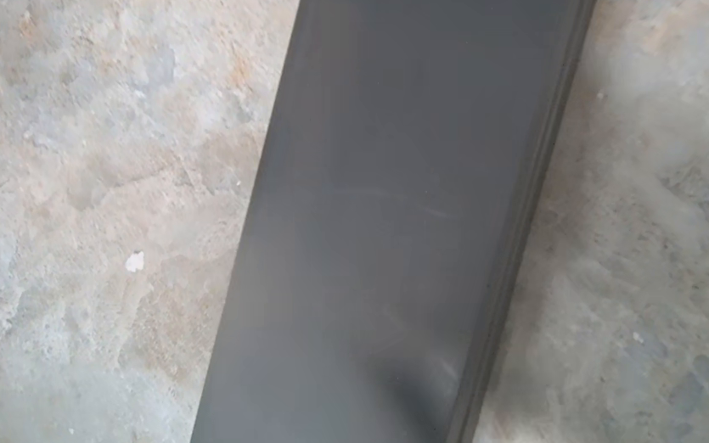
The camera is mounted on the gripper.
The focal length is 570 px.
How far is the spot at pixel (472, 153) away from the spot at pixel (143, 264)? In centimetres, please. roughly 13.7 centimetres
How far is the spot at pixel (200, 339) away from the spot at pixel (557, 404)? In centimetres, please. roughly 11.8 centimetres
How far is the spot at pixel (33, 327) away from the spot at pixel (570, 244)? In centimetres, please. roughly 21.5 centimetres
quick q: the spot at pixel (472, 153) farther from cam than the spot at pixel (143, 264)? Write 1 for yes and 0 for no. 0
